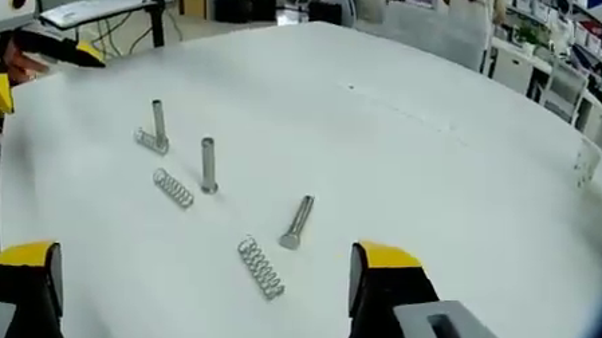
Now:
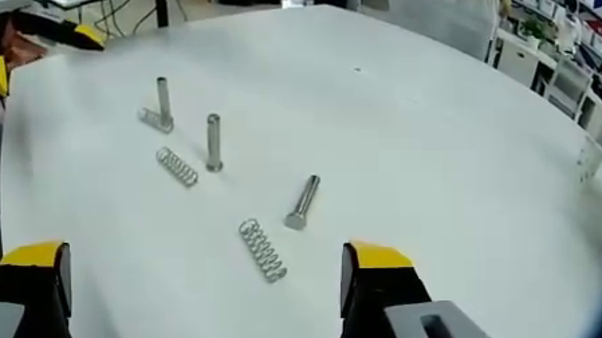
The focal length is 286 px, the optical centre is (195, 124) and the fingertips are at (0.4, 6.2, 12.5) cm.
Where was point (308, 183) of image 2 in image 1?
[302, 203]
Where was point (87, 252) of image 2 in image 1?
[84, 271]
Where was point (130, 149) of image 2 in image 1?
[127, 170]
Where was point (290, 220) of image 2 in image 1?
[284, 240]
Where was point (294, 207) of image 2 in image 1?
[288, 227]
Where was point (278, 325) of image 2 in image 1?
out of view
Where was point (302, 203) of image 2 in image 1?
[296, 223]
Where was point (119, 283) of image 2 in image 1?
[117, 301]
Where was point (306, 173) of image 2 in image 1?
[300, 194]
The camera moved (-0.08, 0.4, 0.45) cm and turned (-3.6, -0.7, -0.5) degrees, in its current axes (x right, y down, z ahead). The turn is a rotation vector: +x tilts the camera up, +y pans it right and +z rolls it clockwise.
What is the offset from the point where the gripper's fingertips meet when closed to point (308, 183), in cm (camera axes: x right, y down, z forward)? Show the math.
Match in image 1: (302, 203)
Lens distortion: small
Corrected for the turn = (302, 203) rotated by (3.6, 0.7, 0.5) degrees = (304, 185)
Parallax in x = 304 - 308 = -4 px, too small to triangulate
Depth ≈ 24.3 cm
Right of the camera ≈ 10.3 cm
Down from the camera ≈ 5.4 cm
From the fingertips = (right, down, depth) - fingertips = (10.3, 5.4, 24.3) - (0.4, 6.2, 12.5) = (9.9, -0.8, 11.8) cm
If I closed now, would that point be between the fingertips? no
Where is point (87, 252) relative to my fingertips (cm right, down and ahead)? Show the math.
Match in image 1: (84, 271)
Lens distortion: too large to triangulate
Depth ≈ 20.0 cm
Right of the camera ≈ -8.6 cm
Down from the camera ≈ 10.3 cm
From the fingertips = (right, down, depth) - fingertips = (-8.6, 10.3, 20.0) - (0.4, 6.2, 12.5) = (-9.0, 4.1, 7.5) cm
If I closed now, would that point be between the fingertips? no
